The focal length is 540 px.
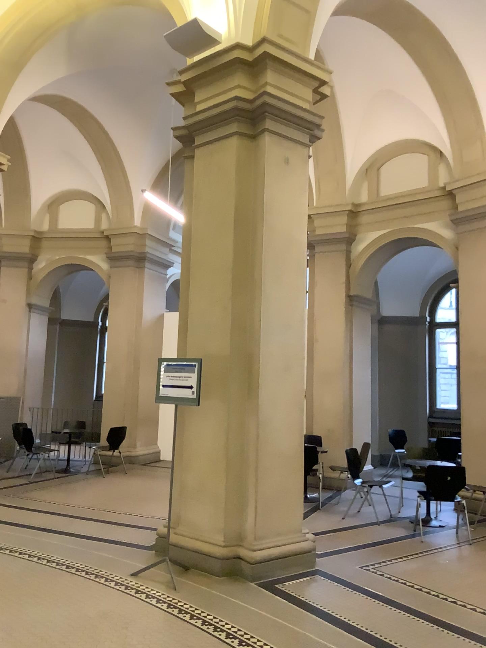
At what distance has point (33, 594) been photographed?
3.93 m

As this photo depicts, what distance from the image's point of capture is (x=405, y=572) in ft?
15.2

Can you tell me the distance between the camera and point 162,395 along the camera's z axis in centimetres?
468

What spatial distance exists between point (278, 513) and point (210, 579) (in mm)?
837

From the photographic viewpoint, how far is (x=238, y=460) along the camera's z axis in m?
4.74

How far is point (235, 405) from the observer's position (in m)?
4.82

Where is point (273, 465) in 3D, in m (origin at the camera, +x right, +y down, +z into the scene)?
(0.26, 1.29, 4.85)

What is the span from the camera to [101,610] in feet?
12.2

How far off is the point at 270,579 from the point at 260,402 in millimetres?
1436

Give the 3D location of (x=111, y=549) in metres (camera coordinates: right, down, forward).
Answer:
(-1.20, 2.06, 4.90)

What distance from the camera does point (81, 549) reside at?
16.0 ft

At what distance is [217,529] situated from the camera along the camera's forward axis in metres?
4.70

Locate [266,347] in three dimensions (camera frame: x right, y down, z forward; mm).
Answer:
(197, 223, 4891)

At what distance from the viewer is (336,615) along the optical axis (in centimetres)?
377
